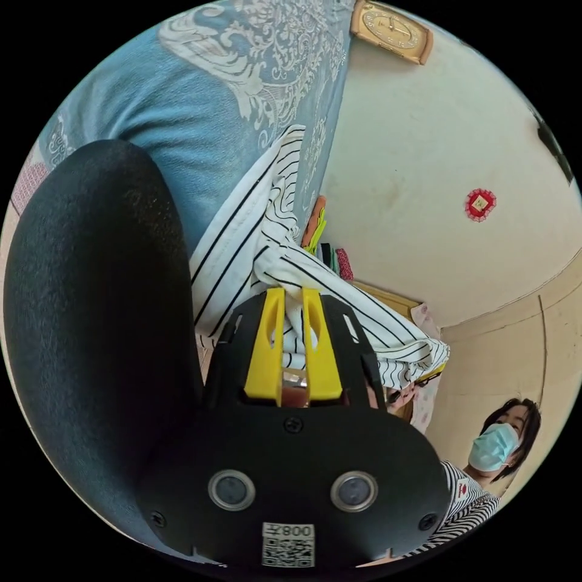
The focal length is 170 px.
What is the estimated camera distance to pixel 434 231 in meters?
1.087

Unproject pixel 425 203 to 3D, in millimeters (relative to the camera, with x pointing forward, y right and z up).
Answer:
(918, 980, 690)

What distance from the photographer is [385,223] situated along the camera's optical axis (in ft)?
4.112

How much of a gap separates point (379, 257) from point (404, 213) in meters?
0.642

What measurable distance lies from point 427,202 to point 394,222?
0.338m

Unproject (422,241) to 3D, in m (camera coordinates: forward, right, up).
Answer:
(1.242, 1.171, 0.498)

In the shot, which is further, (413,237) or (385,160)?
(413,237)

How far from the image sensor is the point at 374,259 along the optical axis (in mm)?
1735

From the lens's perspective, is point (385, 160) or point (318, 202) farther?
point (318, 202)

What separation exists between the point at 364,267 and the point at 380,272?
0.221 m

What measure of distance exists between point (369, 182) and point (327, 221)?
562 mm

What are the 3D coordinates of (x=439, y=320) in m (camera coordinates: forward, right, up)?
(2.378, 2.637, -0.440)

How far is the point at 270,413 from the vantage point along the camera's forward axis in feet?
0.164

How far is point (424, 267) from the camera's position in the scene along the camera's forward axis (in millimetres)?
1507

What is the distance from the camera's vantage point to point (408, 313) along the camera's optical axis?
1993 mm

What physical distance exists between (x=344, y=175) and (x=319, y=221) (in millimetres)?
411

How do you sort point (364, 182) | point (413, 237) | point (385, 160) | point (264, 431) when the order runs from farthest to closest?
point (413, 237) > point (364, 182) > point (385, 160) > point (264, 431)

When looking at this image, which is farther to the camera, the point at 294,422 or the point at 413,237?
the point at 413,237

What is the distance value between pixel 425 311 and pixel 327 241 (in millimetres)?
1733

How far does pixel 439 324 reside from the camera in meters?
2.495

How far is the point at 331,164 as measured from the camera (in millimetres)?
947

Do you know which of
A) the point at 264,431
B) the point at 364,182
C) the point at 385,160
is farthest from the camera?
the point at 364,182

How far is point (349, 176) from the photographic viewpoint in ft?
3.263
